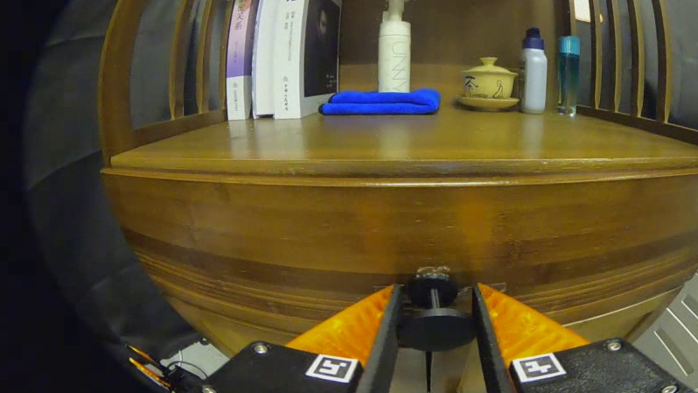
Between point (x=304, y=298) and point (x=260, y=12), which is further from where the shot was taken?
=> That would be point (x=260, y=12).
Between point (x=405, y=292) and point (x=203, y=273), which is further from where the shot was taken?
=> That would be point (x=203, y=273).
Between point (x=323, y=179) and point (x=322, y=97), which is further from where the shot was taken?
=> That would be point (x=322, y=97).
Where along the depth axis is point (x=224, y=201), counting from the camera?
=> Roughly 14.9 cm from the viewpoint.
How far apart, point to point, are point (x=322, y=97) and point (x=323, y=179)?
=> About 27.9 cm apart.
